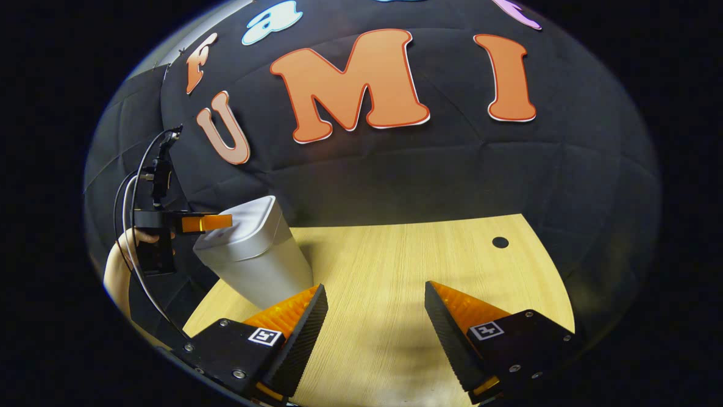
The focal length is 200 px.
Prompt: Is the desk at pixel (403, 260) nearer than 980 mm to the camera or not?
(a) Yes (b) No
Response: a

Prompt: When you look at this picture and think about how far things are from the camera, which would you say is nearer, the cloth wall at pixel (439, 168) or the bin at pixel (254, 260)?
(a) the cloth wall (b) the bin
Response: b

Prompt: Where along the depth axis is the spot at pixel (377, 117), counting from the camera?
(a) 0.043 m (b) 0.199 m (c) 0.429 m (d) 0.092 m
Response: c

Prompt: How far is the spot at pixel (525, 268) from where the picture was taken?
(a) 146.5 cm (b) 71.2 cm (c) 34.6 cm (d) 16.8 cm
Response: c

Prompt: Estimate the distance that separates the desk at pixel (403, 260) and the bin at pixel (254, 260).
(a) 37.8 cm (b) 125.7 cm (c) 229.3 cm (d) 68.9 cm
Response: a

